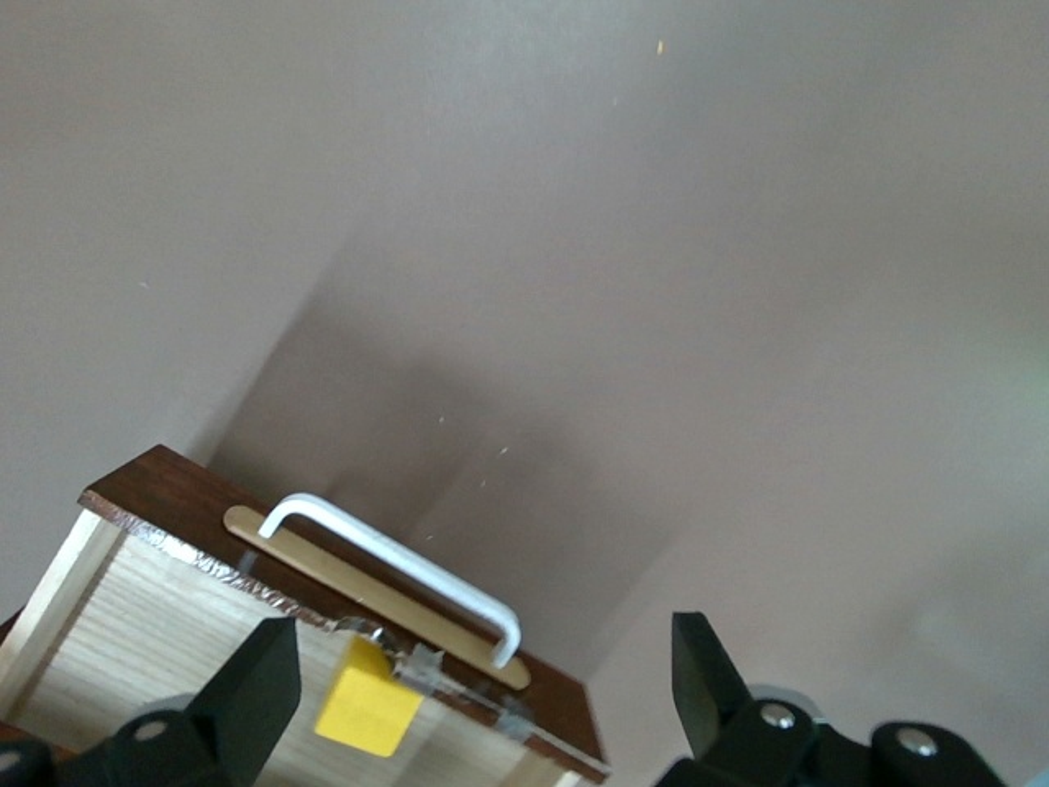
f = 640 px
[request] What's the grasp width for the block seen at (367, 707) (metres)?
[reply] 0.051 metres wide.
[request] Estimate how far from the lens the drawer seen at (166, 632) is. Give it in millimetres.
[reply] Somewhere near 395 millimetres.
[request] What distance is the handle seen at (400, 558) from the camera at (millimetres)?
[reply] It's roughly 364 millimetres from the lens.
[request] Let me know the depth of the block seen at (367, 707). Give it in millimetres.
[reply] Close to 363 millimetres.
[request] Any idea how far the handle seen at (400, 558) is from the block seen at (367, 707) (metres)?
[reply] Around 0.088 metres.
